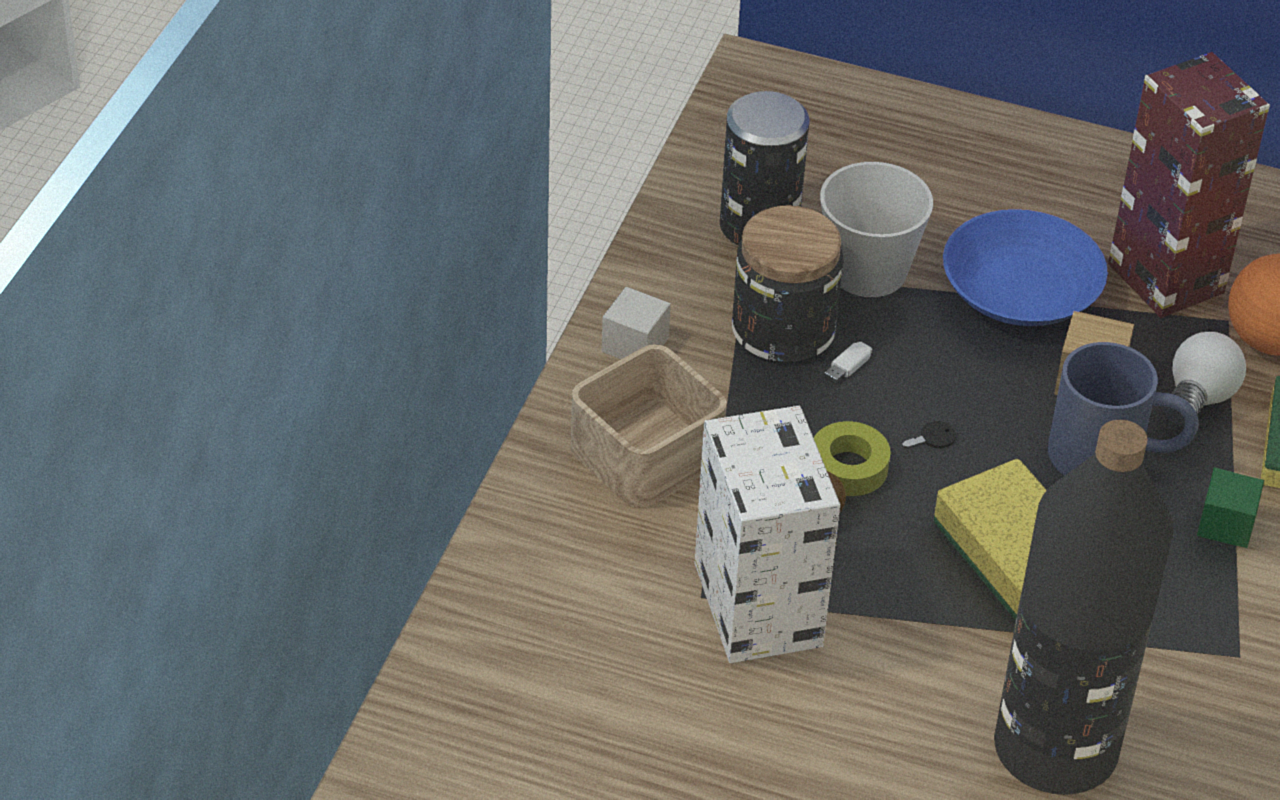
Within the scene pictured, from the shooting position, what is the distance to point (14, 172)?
139.71 inches

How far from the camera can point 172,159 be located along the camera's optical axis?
1912 mm

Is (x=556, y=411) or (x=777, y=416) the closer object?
(x=777, y=416)

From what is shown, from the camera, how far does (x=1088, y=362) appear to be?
222.7 centimetres

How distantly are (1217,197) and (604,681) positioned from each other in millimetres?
631

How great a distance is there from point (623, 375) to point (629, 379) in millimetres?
10

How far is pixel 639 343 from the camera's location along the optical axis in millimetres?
2286

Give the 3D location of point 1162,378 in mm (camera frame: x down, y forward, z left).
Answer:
(-17, 2313, -412)

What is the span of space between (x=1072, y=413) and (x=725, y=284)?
33.0 cm

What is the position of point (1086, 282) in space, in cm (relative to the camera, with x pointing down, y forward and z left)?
(-9.5, 236.7, -36.1)

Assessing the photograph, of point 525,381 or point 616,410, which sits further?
point 525,381

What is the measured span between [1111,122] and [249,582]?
0.896 m

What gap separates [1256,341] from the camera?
2306 millimetres

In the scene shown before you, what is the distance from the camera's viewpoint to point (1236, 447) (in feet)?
7.425

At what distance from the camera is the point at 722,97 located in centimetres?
254.0

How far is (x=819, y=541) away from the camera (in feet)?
6.635

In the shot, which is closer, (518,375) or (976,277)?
(976,277)
